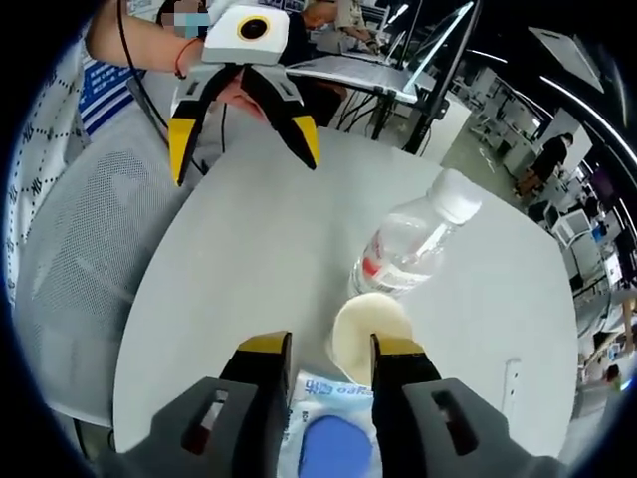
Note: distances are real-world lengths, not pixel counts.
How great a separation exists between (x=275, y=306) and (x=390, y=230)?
5.84 inches

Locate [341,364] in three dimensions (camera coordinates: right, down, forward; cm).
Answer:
(0.9, 8.6, 13.0)

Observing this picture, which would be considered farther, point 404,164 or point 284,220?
point 404,164

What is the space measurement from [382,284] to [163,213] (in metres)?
0.349

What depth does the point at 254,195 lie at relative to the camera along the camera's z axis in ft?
0.960

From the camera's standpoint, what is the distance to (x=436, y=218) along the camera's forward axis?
11.4 cm

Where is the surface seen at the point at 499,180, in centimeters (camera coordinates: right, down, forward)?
(258.1, -93.1, 230.5)

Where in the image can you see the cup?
(367,334)

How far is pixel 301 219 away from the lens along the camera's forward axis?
0.285m

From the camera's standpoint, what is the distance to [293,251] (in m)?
0.258

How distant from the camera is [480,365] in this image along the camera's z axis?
209 millimetres

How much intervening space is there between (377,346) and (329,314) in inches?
5.49

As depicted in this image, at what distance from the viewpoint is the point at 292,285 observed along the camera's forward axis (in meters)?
0.235

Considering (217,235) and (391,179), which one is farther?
(391,179)

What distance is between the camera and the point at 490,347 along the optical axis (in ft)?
0.744

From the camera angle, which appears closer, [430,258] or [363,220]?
[430,258]

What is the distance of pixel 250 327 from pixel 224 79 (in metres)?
0.264

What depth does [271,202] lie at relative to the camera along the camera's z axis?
291mm
